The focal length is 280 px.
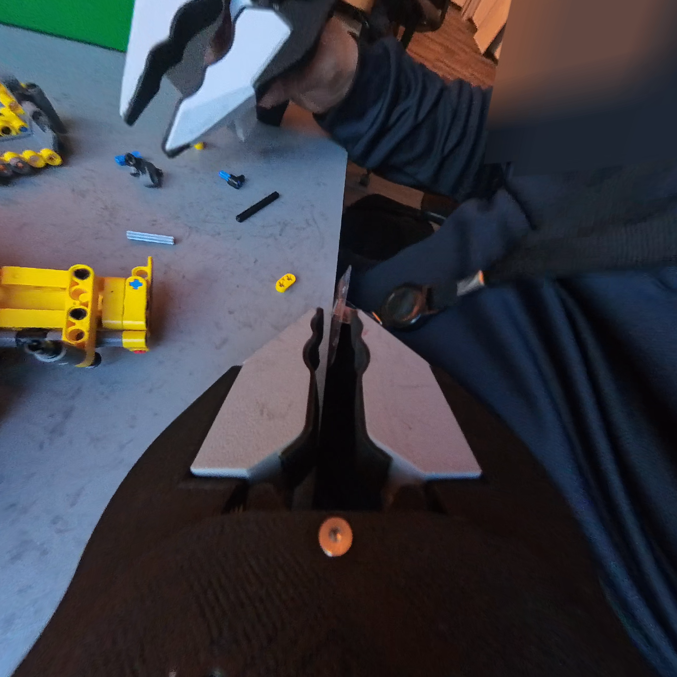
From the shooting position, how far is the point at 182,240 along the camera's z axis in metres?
0.178

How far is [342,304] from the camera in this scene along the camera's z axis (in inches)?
7.33

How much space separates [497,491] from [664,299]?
146 mm

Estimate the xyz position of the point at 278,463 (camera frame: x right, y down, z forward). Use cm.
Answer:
(-1.4, 2.9, 6.7)

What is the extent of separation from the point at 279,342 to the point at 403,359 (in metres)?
0.045

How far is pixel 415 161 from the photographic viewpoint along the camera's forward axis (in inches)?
12.25

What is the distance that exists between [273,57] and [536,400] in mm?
243

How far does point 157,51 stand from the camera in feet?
0.518

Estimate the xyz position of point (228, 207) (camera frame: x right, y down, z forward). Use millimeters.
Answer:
(-79, -94, 204)

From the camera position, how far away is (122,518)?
5.6 cm

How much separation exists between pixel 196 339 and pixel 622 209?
0.244m

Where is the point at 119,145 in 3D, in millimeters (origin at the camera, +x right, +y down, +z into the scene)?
(-151, -132, 195)

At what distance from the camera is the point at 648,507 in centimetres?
11.5

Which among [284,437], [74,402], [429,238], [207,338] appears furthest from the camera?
[429,238]

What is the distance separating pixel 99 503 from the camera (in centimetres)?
10.8

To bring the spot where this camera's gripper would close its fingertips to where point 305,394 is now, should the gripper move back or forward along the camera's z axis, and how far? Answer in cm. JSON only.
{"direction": "back", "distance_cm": 6.8}

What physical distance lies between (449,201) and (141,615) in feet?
1.600

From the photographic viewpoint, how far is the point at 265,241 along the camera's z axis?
201mm

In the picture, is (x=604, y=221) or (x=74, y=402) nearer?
(x=74, y=402)

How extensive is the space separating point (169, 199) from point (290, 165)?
113mm

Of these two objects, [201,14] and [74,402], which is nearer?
[74,402]

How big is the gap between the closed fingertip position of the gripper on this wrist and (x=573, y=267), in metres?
0.133

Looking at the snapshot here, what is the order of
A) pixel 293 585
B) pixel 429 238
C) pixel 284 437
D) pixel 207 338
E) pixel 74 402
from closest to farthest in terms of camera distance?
pixel 293 585 → pixel 284 437 → pixel 74 402 → pixel 207 338 → pixel 429 238

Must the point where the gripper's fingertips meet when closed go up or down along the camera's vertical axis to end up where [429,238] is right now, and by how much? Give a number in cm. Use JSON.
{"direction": "up", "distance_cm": 6.6}

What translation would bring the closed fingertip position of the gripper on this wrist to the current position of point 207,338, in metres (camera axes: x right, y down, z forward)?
(-0.070, 0.015, 0.001)

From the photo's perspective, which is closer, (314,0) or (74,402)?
(74,402)

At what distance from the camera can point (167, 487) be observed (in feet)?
0.200
